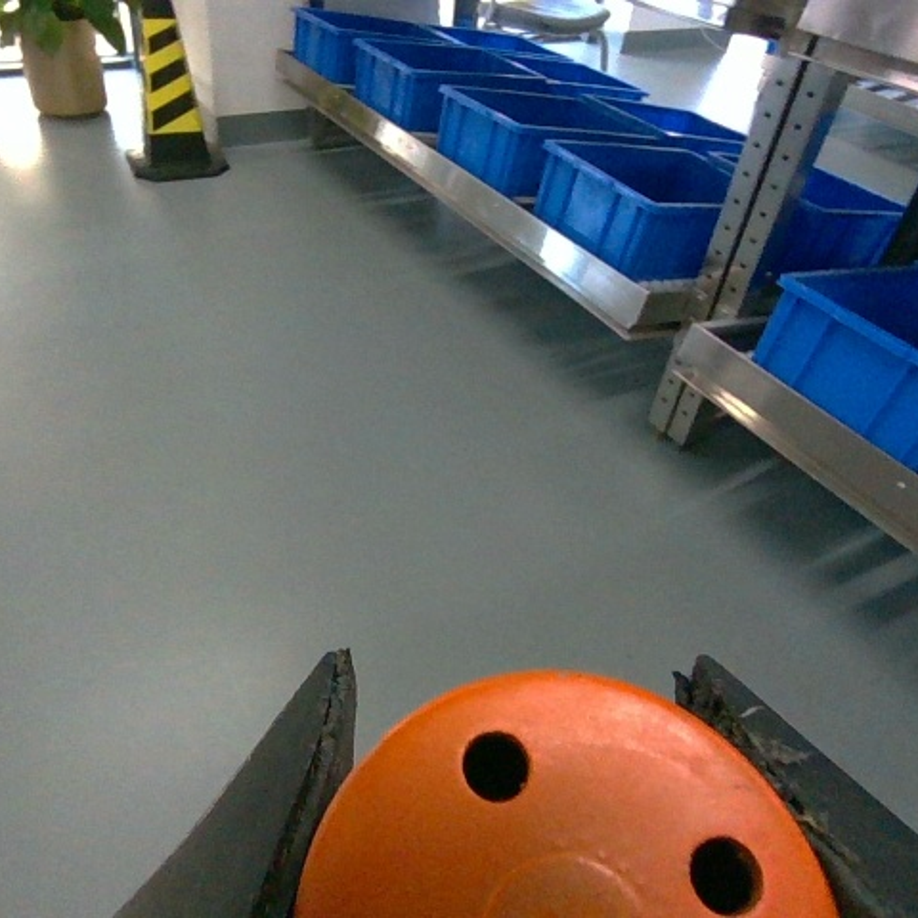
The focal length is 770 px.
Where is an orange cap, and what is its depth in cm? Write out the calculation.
Pixel: (574, 813)
Endpoints: (337, 794), (777, 794)
Size in the image = 777 - 337 = 440 px
Real size ~ 3.9 cm
Depth = focal length * real size / size in the image = 770 * 3.9 / 440 = 6.8 cm
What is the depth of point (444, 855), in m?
0.063
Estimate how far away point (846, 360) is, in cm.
120.8
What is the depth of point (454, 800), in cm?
6.6
